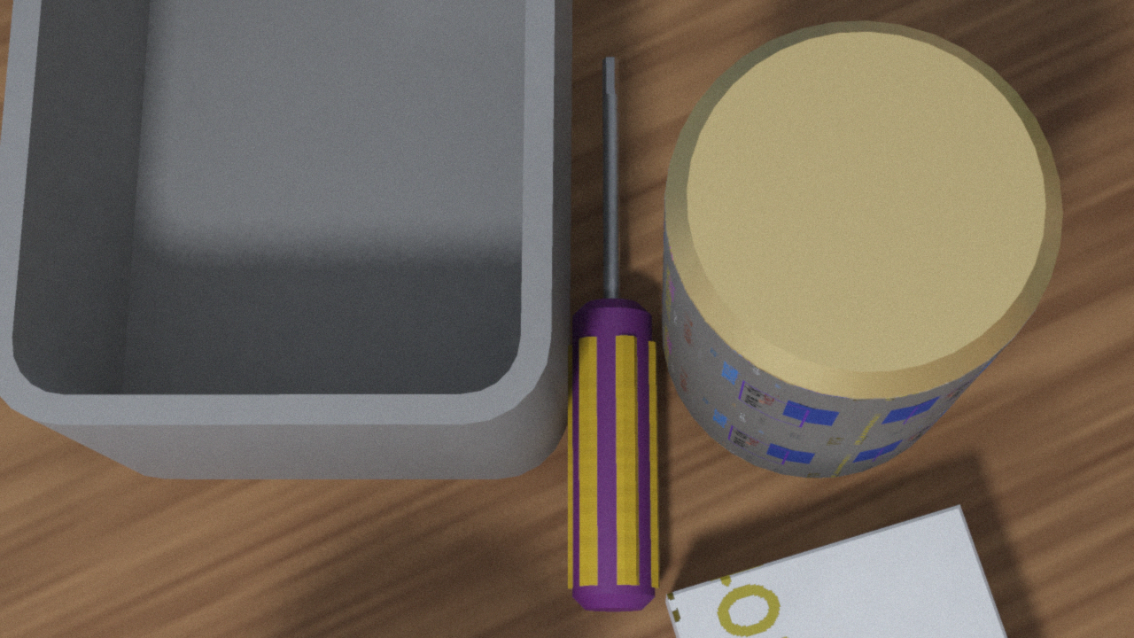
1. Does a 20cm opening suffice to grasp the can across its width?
Yes
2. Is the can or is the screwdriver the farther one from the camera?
screwdriver
